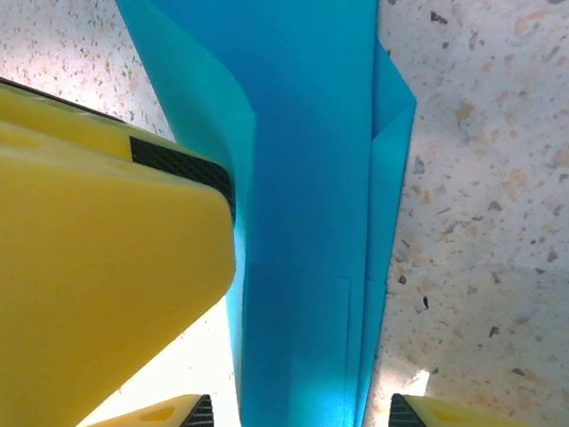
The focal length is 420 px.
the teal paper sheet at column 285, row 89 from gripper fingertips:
77 millimeters
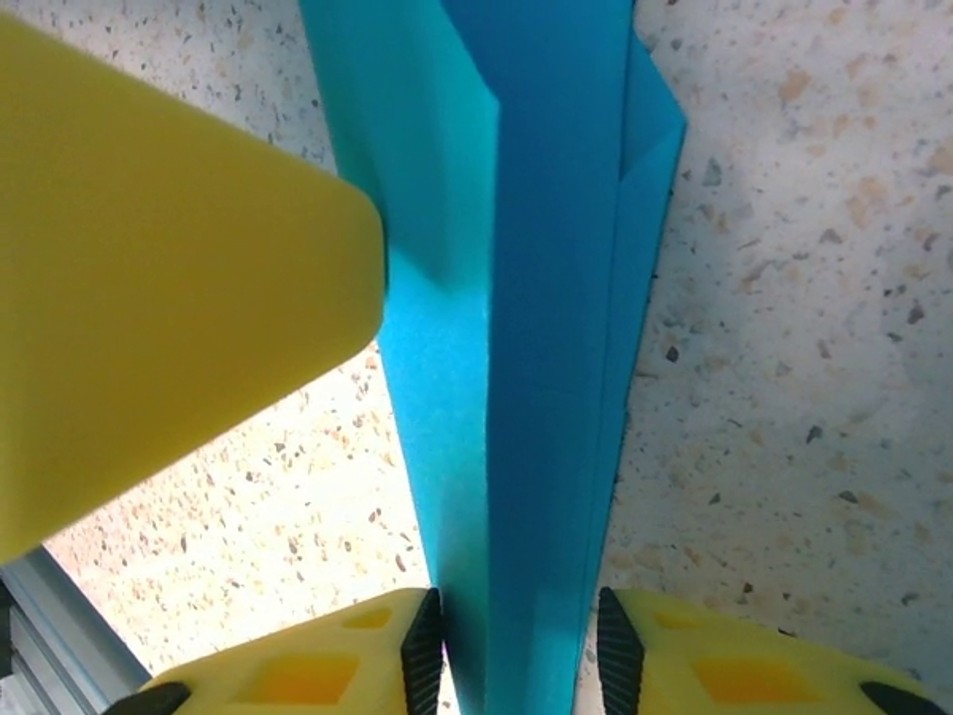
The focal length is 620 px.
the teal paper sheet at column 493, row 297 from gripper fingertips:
48 millimeters
